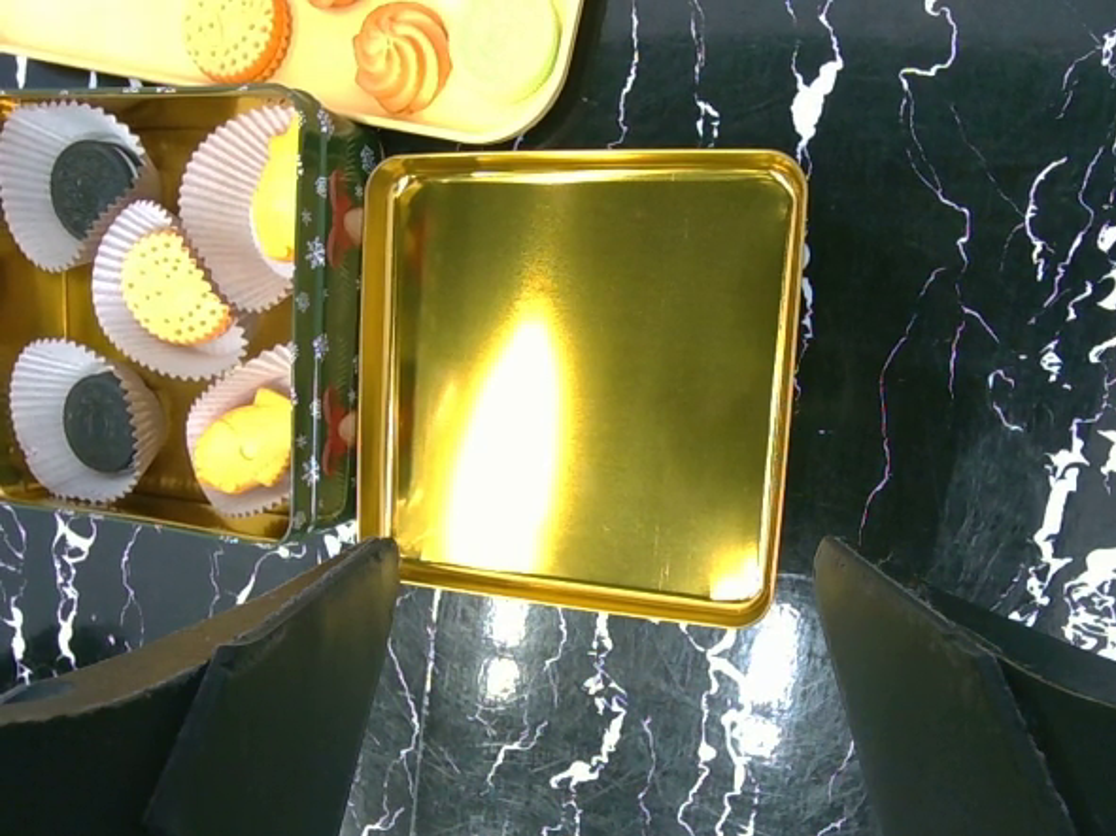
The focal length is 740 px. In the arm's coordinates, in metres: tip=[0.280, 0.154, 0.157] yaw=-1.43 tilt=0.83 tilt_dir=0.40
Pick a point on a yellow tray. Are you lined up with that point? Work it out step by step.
Yellow tray: pixel (580, 312)
Going straight down, the gripper lands at: (707, 484)
Gap right in the picture ≈ -0.051 m
Gap up in the picture ≈ 0.068 m
Picture right, in the arm's axes = (cos(yaw), sin(yaw)) = (cos(-1.43), sin(-1.43)) = (0.140, -0.990)
Picture up, in the arm's axes = (-sin(yaw), cos(yaw)) = (0.990, 0.140)
Move = gap right × picture right + gap up × picture up = -0.051 × (0.140, -0.990) + 0.068 × (0.990, 0.140) = (0.060, 0.060) m
New position = tip + move = (0.280, 0.154) + (0.060, 0.060) = (0.340, 0.214) m
Distance to move = √(0.060² + 0.060²) = 0.085 m
Lined up (within 0.02 m)? 0.085 ≥ 0.02, so no
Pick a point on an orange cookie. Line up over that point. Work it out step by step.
Orange cookie: pixel (236, 38)
Going straight down, the gripper lands at: (707, 484)
Gap right in the picture ≈ -0.193 m
Gap up in the picture ≈ 0.183 m
Picture right, in the arm's axes = (cos(yaw), sin(yaw)) = (cos(-1.43), sin(-1.43)) = (0.140, -0.990)
Picture up, in the arm's axes = (-sin(yaw), cos(yaw)) = (0.990, 0.140)
Move = gap right × picture right + gap up × picture up = -0.193 × (0.140, -0.990) + 0.183 × (0.990, 0.140) = (0.154, 0.217) m
New position = tip + move = (0.280, 0.154) + (0.154, 0.217) = (0.434, 0.371) m
Distance to move = √(0.154² + 0.217²) = 0.266 m
Lined up to begin with (within 0.02 m)? 0.266 ≥ 0.02, so no
